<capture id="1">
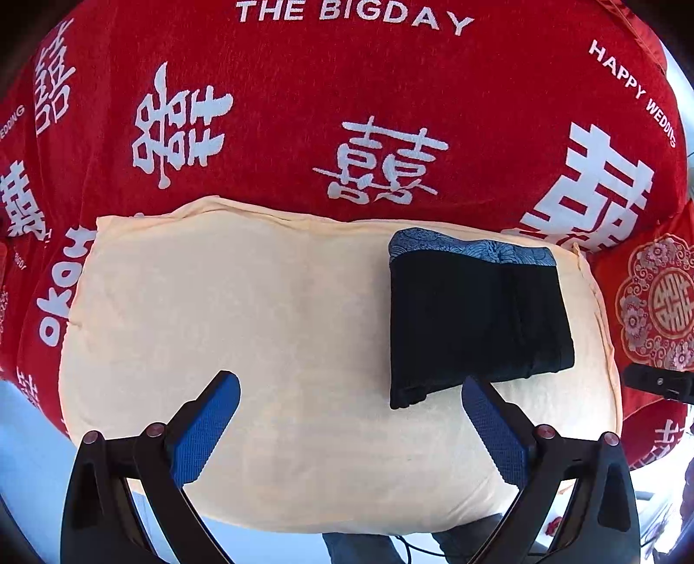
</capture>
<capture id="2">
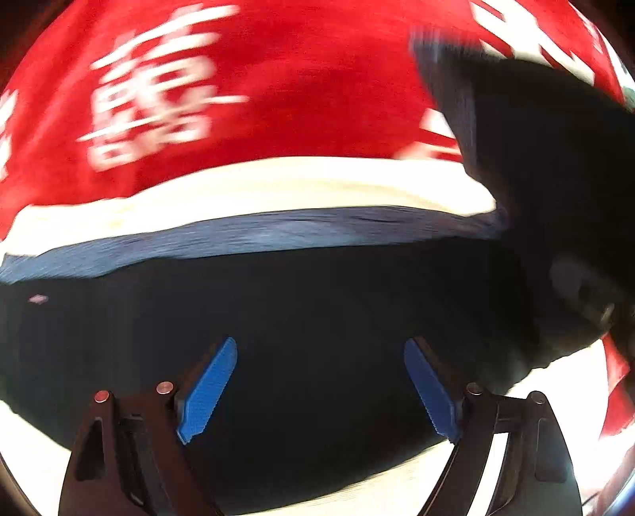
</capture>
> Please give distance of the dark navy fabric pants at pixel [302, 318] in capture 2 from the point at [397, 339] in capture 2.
It's about 7 cm.
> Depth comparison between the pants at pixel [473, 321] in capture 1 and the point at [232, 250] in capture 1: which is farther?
It would be the point at [232, 250] in capture 1.
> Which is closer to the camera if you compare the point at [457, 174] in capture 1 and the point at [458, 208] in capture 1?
Looks like the point at [457, 174] in capture 1.
